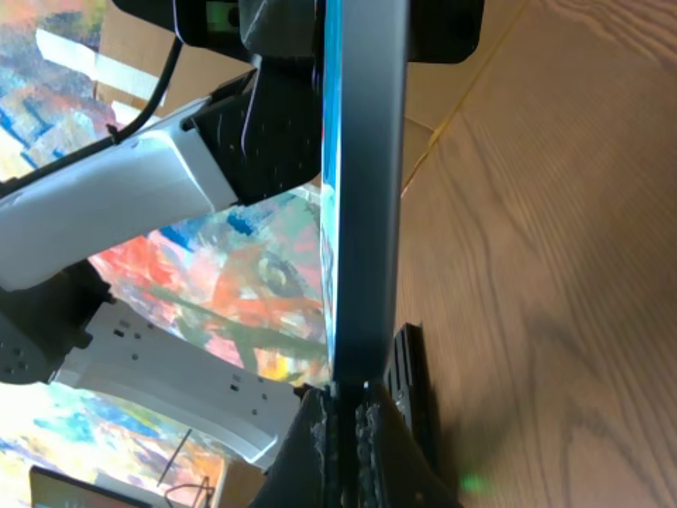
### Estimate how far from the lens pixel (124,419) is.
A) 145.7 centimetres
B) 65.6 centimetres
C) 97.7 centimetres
A

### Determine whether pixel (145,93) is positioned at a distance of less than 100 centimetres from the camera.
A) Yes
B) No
A

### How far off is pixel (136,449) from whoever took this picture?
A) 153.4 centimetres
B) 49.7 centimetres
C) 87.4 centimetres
A

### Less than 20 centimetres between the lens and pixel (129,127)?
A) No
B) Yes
A

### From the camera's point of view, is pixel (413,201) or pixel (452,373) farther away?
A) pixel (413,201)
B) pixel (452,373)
A

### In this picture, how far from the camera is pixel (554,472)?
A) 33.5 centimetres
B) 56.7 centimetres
A

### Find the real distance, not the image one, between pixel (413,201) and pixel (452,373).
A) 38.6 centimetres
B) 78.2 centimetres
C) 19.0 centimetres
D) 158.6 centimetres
A

